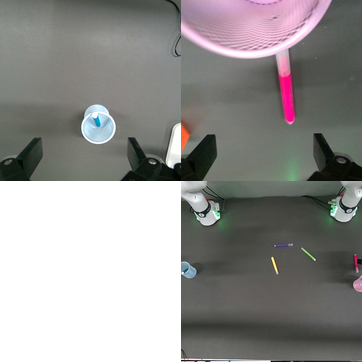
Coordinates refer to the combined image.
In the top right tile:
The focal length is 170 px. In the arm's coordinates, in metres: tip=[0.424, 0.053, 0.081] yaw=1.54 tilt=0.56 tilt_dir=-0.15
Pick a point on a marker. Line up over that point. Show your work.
Marker: pixel (287, 98)
Going straight down, the gripper lands at: (273, 85)
Offset right in the image ~ 0.021 m
Offset up in the image ~ -0.016 m
Image right, in the arm's axes = (cos(yaw), sin(yaw)) = (cos(1.54), sin(1.54)) = (0.031, 1.000)
Image up, in the arm's axes = (-sin(yaw), cos(yaw)) = (-1.000, 0.031)
Move = offset right * image right + offset up * image up = 0.021 * (0.031, 1.000) + (-0.016) * (-1.000, 0.031) = (0.017, 0.021) m
New position = tip + move = (0.424, 0.053) + (0.017, 0.021) = (0.441, 0.074) m
Length of the move = sqrt(0.017**2 + 0.021**2) = 0.027 m
Lined up already (within 0.02 m)? 0.027 >= 0.02, so no
